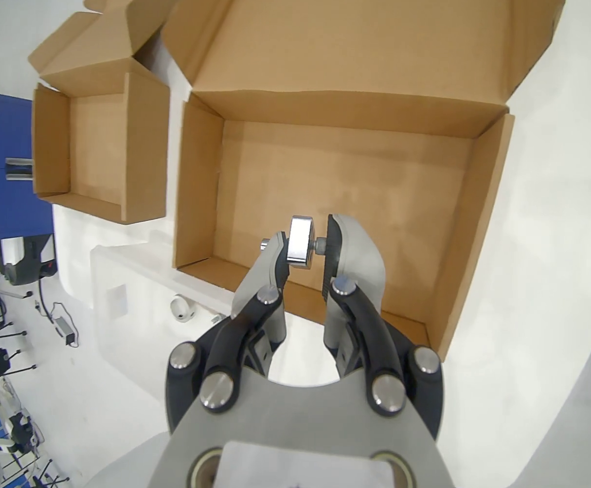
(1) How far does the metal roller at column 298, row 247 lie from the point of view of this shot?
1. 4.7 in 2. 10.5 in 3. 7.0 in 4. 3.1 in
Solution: 1
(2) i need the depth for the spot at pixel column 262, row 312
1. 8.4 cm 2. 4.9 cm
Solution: 1
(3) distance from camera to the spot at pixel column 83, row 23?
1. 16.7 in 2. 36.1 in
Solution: 1
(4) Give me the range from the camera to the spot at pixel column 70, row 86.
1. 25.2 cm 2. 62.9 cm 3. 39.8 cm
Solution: 3
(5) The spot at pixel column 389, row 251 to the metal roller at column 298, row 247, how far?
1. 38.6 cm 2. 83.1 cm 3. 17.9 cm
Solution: 3
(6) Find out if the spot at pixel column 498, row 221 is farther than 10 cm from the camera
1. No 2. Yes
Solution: 2
